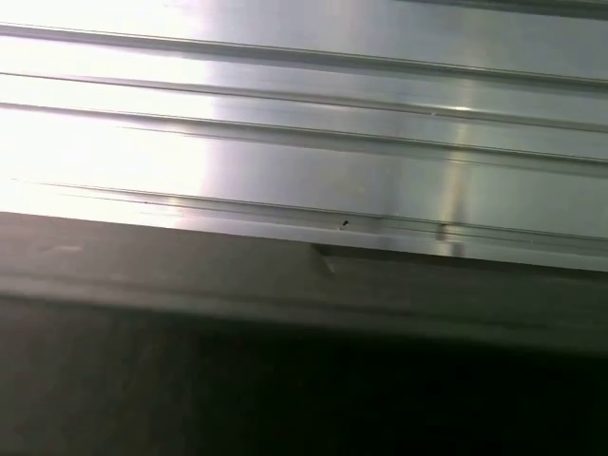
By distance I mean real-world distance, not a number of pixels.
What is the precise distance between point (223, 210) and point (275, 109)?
6.2 centimetres

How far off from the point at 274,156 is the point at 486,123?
0.379 ft

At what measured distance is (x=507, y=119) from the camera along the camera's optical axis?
0.647 ft

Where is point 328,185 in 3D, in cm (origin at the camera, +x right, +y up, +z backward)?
(1.4, 2.7, -21.1)

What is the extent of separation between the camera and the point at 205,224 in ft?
0.695

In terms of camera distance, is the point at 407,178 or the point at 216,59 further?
the point at 407,178

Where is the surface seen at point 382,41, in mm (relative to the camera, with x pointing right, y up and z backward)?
(40, 96, -187)

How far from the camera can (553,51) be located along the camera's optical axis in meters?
0.186

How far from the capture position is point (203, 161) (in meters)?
0.210

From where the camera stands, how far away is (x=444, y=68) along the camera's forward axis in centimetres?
18.8

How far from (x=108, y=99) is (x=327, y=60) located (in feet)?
0.385

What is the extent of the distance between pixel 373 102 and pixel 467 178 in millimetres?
68

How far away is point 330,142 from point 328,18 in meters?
0.061

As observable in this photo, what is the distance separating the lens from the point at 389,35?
18.7 centimetres

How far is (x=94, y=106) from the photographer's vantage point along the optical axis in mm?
200

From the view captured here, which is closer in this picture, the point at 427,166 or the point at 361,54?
the point at 361,54

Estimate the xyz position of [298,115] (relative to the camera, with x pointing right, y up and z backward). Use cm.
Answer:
(-0.2, 6.3, -20.0)

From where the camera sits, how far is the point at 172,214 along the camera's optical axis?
8.36 inches

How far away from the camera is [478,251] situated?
0.215 meters

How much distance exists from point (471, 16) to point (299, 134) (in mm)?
104

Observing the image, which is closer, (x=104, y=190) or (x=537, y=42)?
(x=537, y=42)
